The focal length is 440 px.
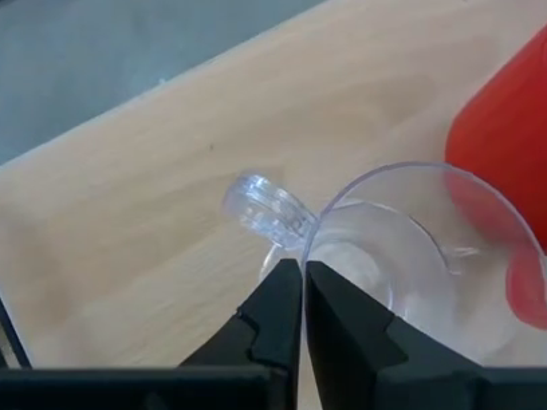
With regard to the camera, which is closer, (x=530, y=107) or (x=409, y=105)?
(x=530, y=107)

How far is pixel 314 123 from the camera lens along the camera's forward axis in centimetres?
22.6

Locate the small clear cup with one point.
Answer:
(418,265)

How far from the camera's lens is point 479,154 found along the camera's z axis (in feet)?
0.62

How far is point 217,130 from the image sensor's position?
219 millimetres

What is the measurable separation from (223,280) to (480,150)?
0.13m

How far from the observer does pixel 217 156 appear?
21.7 cm

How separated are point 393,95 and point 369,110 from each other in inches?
0.65

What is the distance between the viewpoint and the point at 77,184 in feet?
0.67

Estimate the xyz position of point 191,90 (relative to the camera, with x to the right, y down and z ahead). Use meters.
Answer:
(-0.042, -0.059, 0.221)

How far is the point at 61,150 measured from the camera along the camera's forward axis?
0.21 m

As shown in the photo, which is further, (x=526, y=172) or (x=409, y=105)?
(x=409, y=105)

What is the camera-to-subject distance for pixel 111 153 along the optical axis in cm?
20.9

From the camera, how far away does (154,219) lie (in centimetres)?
20.7

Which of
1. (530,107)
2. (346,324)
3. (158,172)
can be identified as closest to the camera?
(346,324)

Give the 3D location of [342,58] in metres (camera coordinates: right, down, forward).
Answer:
(0.037, -0.080, 0.236)

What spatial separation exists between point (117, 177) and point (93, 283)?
5.1 cm

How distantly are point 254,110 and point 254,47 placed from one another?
36mm
